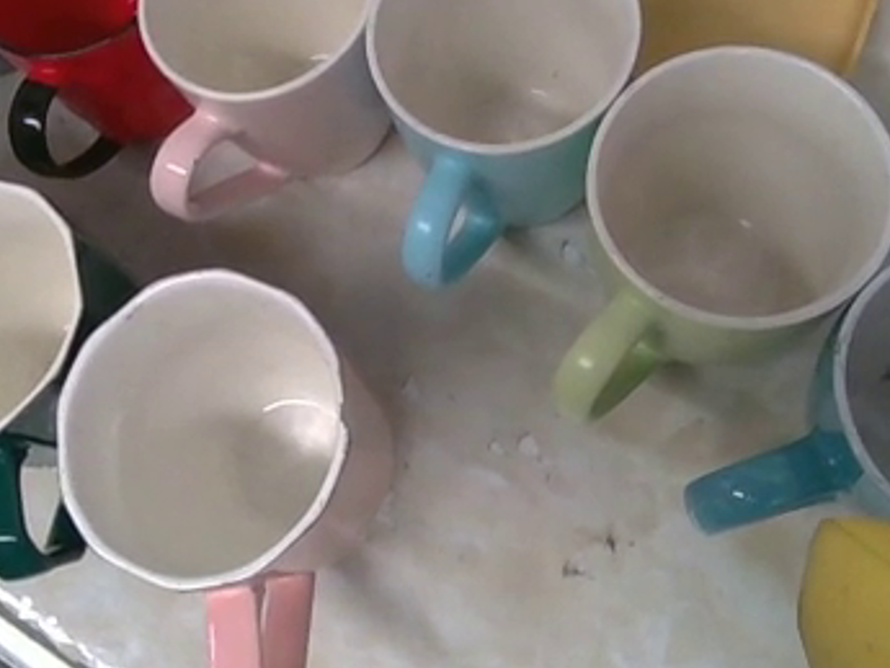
Suppose the picture is mirrored left-to-right. Is the pink handle at (254, 620) then to the right or left of the blue handle at (437, 254)?
A: right
B: left
Answer: A: right
Knock the blue handle at (437, 254) into the pink handle at (254, 620): which way does the pink handle at (254, 620) go on camera, left or right?
A: right
B: left
Answer: B: left
Which side, right or left, should the arm veer to avoid clipping the white mug at (225, 452)?
A: right
B: left
Answer: A: right
